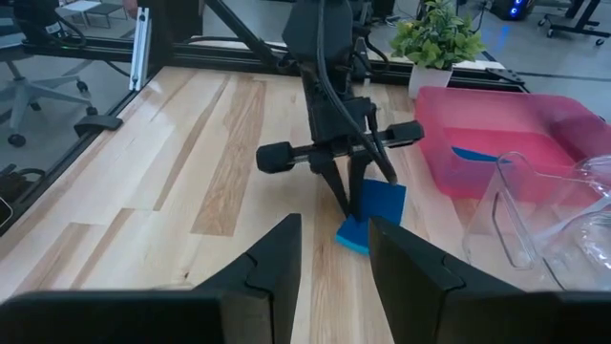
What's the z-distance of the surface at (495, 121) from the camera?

Depth: 52.8cm.

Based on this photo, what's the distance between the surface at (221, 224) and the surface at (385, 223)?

It comes to 27.9cm.

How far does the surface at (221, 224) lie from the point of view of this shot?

Looks like 34.6cm.

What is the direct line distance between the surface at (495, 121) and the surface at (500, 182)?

Approximately 30.5cm.

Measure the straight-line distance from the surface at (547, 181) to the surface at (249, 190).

About 32.5cm apart.

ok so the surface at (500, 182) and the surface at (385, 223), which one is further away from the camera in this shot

The surface at (500, 182) is further.

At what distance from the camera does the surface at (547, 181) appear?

Approximately 31.2cm.

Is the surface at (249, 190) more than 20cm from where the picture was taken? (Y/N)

Y

